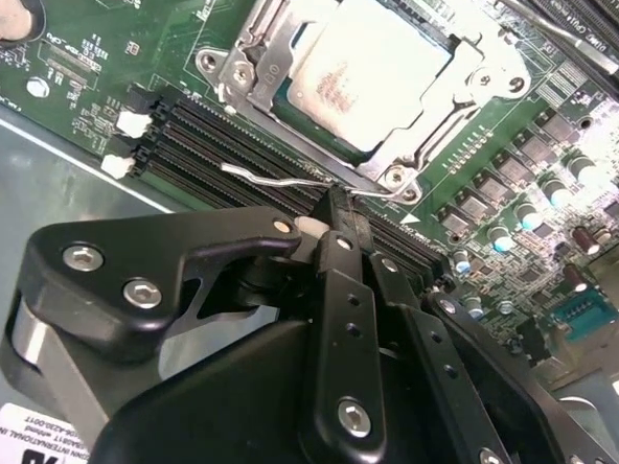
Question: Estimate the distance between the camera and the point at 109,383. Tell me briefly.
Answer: Roughly 6cm.

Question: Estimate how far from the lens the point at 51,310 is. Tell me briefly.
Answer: About 7cm.

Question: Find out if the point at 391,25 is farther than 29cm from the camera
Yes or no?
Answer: no

